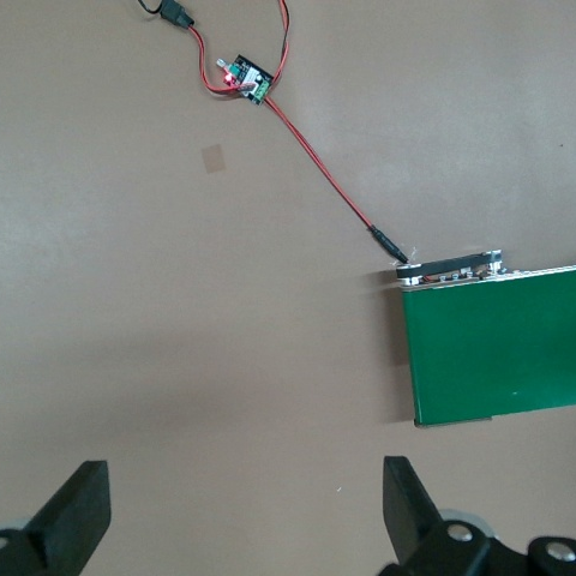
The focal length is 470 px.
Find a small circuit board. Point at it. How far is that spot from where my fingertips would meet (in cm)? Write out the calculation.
Where the fingertips would meet: at (249, 468), depth ~ 16.4 cm
Small circuit board: at (244, 75), depth ~ 52.1 cm
Forward = object depth - fingertip depth = 52.1 - 16.4 = 35.7 cm
Right of the fingertips ~ -2.8 cm
Down from the fingertips ~ -30.7 cm
Total distance = sqrt(forward**2 + right**2 + down**2) = sqrt(35.7**2 + (-2.8)**2 + (-30.7)**2) = 47.2 cm
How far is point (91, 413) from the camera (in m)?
0.586
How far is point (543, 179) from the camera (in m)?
0.537
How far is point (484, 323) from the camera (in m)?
0.490
